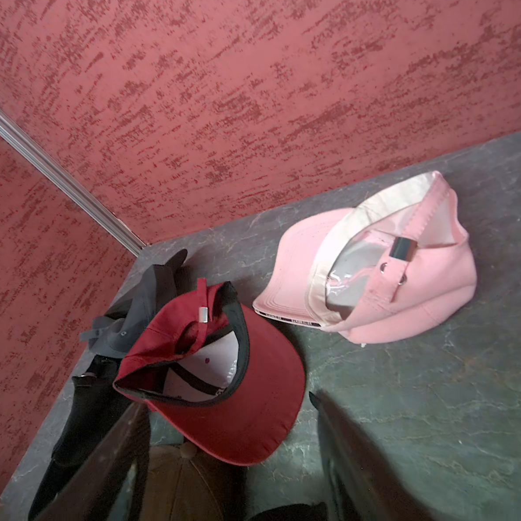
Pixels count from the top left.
Query: Is the pink cap at (409, 291) located on the left relative to the gripper in this image? Yes or no?
Result: No.
Query: how far do I still have to push forward to be even with the red cap at (225, 396)
[centimetres]
Result: 18.9 cm.
Query: Project the fingertip-to-pink cap at (409, 291) vector onto the approach axis: how long is it (centimetres)?
Result: 16.1 cm.
